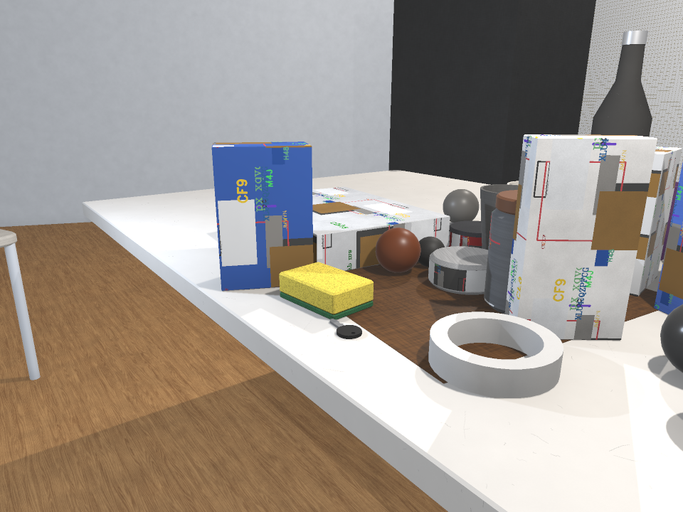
### how far past pixel (554, 328) is the box at (262, 211), depth-wise
about 0.101 m

### how far past the sponge at (326, 290) is the ball at (398, 249), depth-wise
about 0.110 m

### how far past pixel (462, 240) is pixel (285, 17), depth-wise
about 2.852 m

### how far past pixel (464, 382) is pixel (33, 233), depth-wise
about 2.892 m

### Give the 3D distance separating the sponge at (326, 290) and the box at (262, 211).
about 0.126 m

### depth of pixel (617, 59)
about 3.720 m

